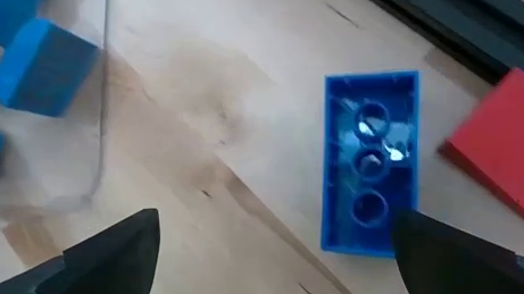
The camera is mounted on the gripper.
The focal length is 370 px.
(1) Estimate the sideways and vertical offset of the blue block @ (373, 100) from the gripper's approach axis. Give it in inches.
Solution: Shift 1.4 inches right and 1.2 inches up.
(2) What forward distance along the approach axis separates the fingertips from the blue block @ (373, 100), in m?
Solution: Around 0.034 metres forward.
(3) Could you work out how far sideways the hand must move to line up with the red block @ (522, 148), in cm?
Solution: Best guess: 7.8 centimetres right.
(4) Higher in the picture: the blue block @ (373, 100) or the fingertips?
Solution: The blue block @ (373, 100) is higher in the picture.
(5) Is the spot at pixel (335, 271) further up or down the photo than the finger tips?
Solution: The spot at pixel (335, 271) is further down in the photo.
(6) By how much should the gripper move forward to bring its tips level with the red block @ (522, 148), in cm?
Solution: The red block @ (522, 148): 1.3 centimetres.
